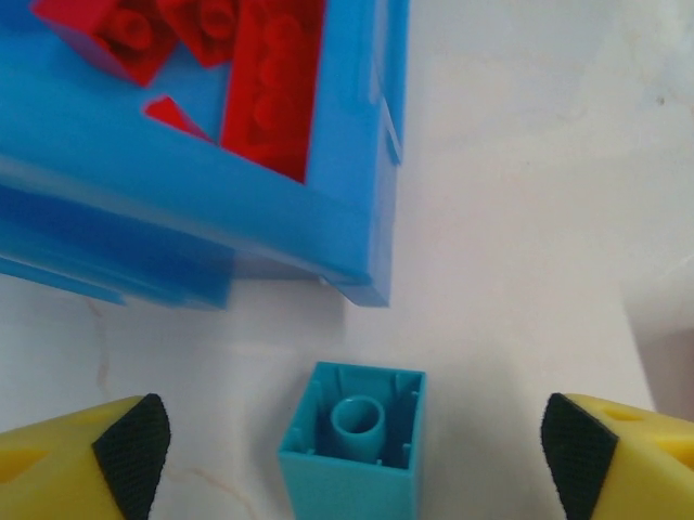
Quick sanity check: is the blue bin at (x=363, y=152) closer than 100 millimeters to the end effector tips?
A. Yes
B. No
A
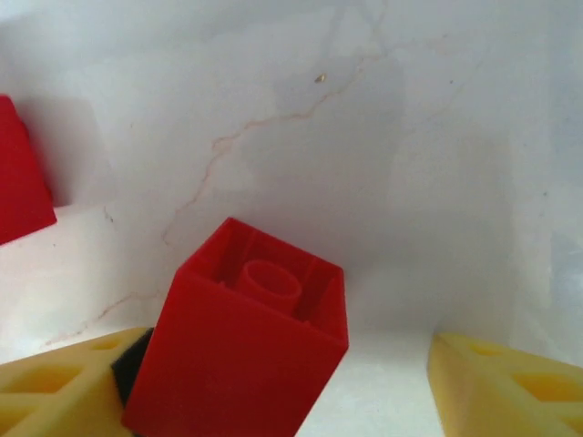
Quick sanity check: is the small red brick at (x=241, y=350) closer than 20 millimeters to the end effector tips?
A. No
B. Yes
A
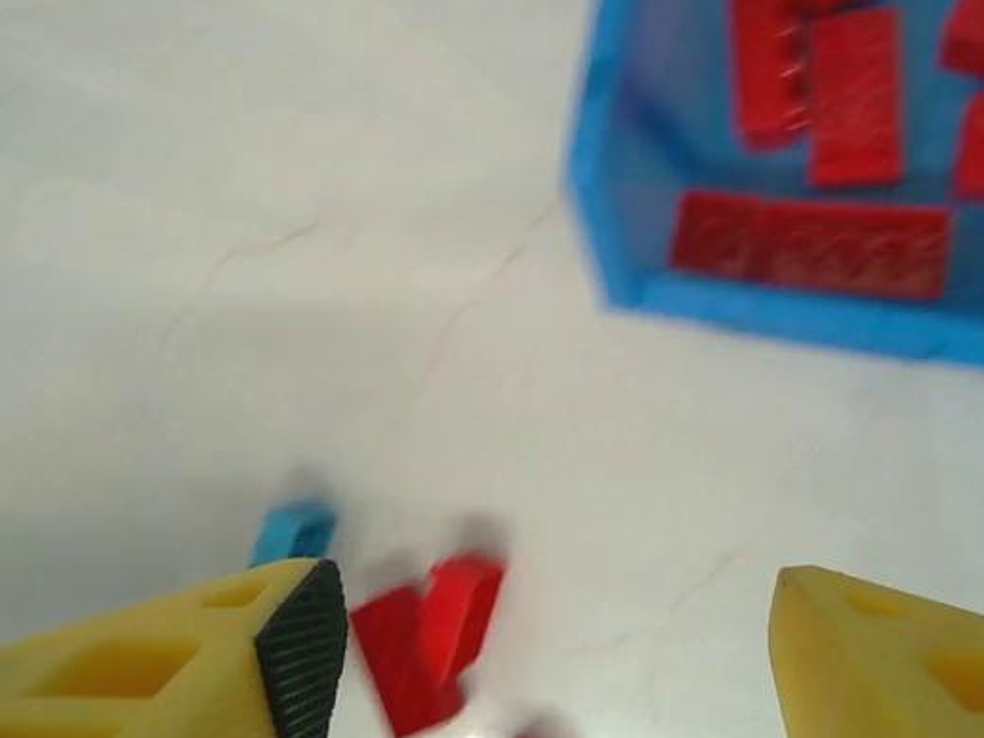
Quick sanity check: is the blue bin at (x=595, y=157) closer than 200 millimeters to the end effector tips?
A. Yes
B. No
A
